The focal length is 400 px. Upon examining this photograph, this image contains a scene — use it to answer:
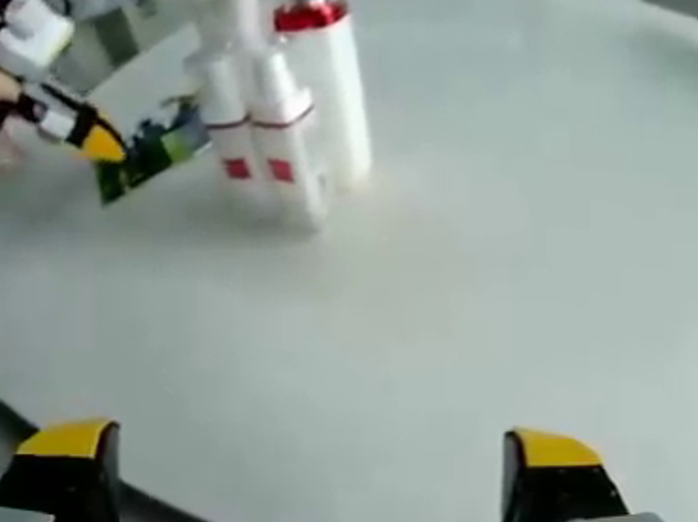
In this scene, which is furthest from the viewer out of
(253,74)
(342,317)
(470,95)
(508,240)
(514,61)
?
(514,61)

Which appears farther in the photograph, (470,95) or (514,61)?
(514,61)

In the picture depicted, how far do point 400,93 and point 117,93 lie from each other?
483 mm

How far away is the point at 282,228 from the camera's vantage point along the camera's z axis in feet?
0.85

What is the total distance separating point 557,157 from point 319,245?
0.20m

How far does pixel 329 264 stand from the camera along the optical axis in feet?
0.77

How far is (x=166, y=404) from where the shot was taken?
0.602 feet

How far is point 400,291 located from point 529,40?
456 mm

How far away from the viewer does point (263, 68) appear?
17.6cm

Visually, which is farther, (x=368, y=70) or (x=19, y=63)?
(x=368, y=70)

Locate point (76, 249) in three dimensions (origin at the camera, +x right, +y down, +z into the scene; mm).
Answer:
(-227, -8, 279)

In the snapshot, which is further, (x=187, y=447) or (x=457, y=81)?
(x=457, y=81)

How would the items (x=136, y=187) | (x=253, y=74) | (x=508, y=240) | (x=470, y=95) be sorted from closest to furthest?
1. (x=253, y=74)
2. (x=508, y=240)
3. (x=136, y=187)
4. (x=470, y=95)

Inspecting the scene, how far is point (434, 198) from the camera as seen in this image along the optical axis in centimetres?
26.1

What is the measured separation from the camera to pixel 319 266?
235 millimetres

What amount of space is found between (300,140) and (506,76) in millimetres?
298

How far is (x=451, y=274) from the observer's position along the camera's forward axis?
21.8 cm

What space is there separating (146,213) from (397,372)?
236 millimetres

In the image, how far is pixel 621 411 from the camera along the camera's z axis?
0.494 ft

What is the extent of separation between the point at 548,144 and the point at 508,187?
0.07 m

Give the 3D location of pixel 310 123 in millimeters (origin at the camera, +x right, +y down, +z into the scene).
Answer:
(-20, -74, 205)

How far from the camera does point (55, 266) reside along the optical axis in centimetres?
26.8

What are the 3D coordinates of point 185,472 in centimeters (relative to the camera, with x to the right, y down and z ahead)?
(-7.4, 10.1, 15.9)
